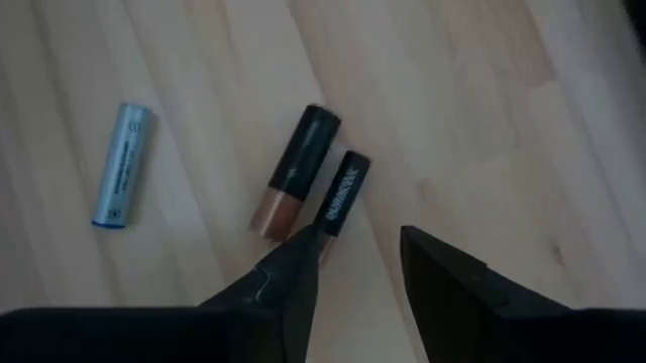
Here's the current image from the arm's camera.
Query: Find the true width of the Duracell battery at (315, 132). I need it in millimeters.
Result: Somewhere near 13mm.
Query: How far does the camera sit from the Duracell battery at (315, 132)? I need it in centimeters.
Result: 11.0cm.
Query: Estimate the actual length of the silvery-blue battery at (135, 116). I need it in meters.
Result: 0.042m end to end.
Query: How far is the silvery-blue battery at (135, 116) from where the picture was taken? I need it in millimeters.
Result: The camera is 111mm from the silvery-blue battery at (135, 116).
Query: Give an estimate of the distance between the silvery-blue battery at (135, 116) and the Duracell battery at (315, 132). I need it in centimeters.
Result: ~6.2cm
